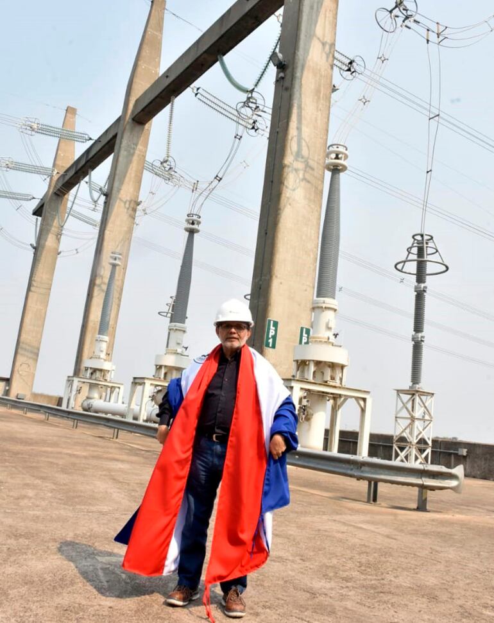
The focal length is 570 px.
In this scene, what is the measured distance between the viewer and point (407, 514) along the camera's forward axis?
726 centimetres

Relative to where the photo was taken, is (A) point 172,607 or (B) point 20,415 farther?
(B) point 20,415

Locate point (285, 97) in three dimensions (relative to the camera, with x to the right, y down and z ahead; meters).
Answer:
(1.11, -6.13, 16.48)

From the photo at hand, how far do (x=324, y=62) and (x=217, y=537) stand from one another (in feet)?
53.7

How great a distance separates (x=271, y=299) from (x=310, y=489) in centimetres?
699

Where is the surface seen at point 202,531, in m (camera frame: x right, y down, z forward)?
(-0.25, 1.25, 3.27)

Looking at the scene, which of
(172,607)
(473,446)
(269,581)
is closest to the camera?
(172,607)

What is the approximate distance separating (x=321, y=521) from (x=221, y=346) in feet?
10.2

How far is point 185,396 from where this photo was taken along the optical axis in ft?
11.4

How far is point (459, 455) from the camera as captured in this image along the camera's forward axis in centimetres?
2036

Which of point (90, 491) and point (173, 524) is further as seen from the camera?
point (90, 491)

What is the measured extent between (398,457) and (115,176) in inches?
817

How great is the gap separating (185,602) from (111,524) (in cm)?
186

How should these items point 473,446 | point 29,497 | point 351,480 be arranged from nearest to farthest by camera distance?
point 29,497 < point 351,480 < point 473,446

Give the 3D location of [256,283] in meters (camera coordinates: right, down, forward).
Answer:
(0.28, -0.79, 16.02)

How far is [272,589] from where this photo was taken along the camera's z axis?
3449 mm

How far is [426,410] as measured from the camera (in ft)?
67.2

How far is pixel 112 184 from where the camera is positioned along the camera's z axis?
31.5 meters

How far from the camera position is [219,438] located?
3.38 meters

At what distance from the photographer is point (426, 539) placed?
5.50 m

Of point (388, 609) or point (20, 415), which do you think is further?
point (20, 415)

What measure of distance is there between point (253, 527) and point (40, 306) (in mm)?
40504

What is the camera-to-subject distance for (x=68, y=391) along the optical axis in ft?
96.9
